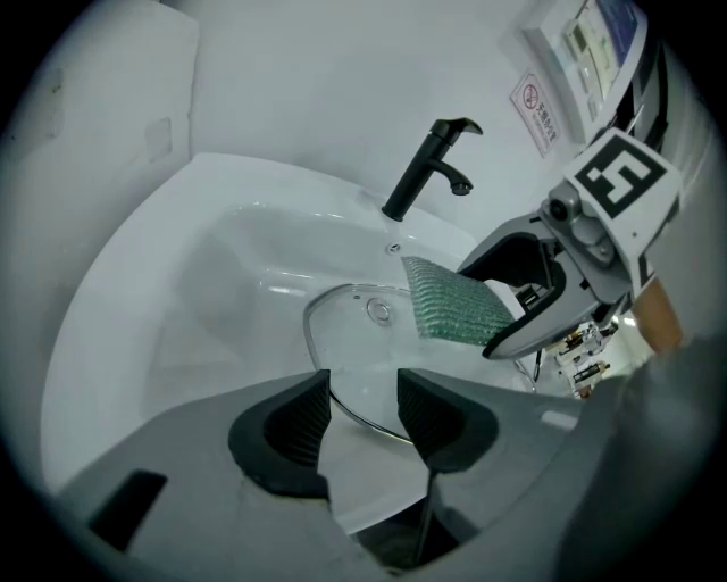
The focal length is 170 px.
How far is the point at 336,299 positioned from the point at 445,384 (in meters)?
0.238

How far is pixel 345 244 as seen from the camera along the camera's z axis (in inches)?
10.28

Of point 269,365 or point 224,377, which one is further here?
point 269,365

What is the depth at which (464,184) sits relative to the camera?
179mm

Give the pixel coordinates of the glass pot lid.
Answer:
[357,340]

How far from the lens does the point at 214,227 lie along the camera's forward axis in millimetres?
135

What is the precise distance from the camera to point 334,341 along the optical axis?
0.247 meters

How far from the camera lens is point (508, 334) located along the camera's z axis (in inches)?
4.04

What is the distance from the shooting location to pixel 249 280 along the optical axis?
20.3cm

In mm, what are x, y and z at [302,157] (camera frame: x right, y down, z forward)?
(-112, -239, 262)

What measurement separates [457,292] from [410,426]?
10.2 cm

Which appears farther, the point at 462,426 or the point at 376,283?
the point at 376,283

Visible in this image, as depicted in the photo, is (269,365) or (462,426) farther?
(269,365)

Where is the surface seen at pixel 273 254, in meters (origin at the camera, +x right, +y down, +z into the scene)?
(-0.129, -0.048, 0.226)

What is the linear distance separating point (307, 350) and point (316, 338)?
24 mm

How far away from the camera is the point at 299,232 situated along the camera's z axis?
0.722ft

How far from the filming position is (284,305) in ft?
0.762

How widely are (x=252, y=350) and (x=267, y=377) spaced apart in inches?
1.43
